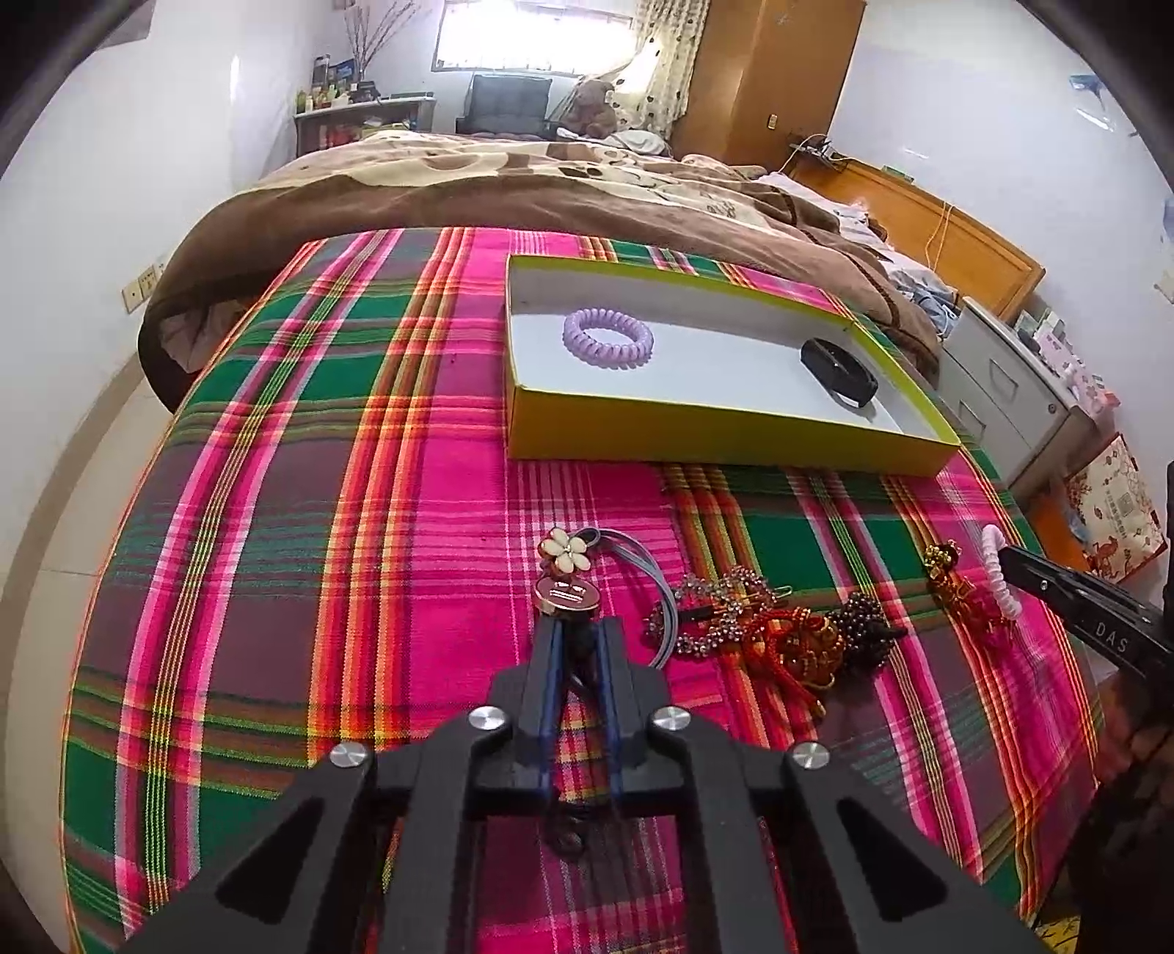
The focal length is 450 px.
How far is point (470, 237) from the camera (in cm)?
33.8
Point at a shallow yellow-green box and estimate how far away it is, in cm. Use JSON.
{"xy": [723, 392], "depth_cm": 23.6}
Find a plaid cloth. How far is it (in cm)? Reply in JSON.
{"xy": [320, 571], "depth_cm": 13.2}
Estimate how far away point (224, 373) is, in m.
0.180
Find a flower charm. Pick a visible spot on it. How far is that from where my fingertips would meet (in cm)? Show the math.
Where the fingertips would meet: at (581, 630), depth ≈ 13.1 cm
Flower charm: at (560, 551), depth ≈ 14.1 cm
Forward = object depth - fingertip depth = 14.1 - 13.1 = 1.0 cm
Right of the fingertips ≈ -0.7 cm
Down from the fingertips ≈ -2.3 cm
Straight-line distance = sqrt(forward^2 + right^2 + down^2) = sqrt(1.0^2 + (-0.7)^2 + (-2.3)^2) = 2.6 cm
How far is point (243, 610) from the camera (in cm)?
11.6
